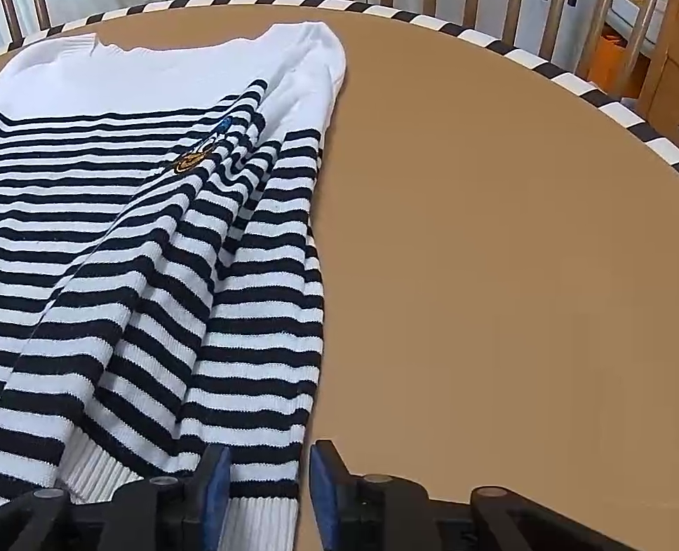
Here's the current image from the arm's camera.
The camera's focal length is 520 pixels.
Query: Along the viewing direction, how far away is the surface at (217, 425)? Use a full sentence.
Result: From where the picture was taken, the surface at (217, 425) is about 170 millimetres away.
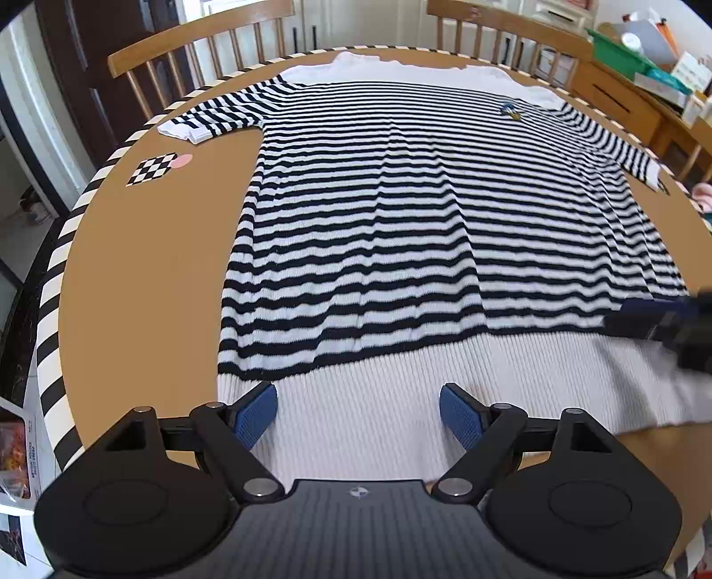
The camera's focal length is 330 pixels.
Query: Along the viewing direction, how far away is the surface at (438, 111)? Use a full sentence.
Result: From where the picture was taken, the surface at (438, 111) is about 335 millimetres away.
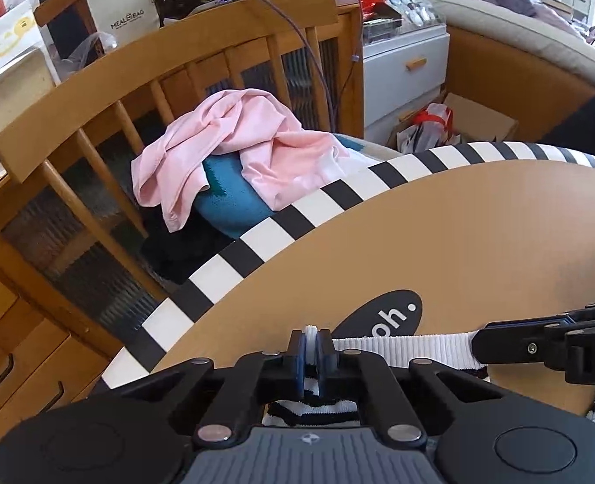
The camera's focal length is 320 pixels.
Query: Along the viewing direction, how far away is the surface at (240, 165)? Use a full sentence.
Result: From where the picture was taken, the surface at (240, 165) is about 370 millimetres away.
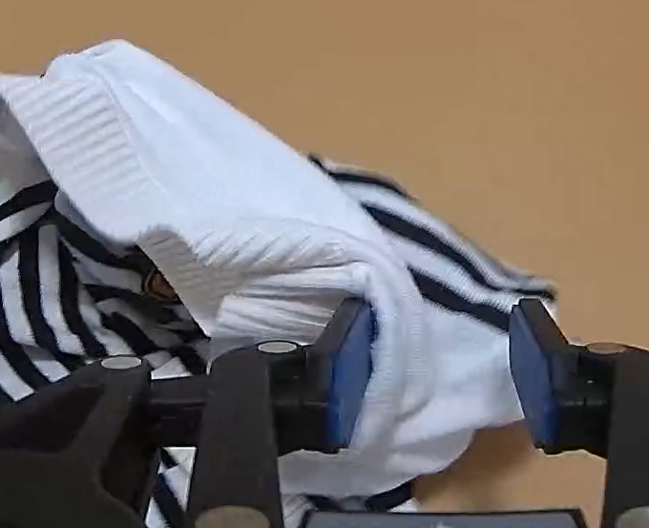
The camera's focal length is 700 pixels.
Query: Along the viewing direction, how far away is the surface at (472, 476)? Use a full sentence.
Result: From where the picture was taken, the surface at (472, 476) is about 220 millimetres away.
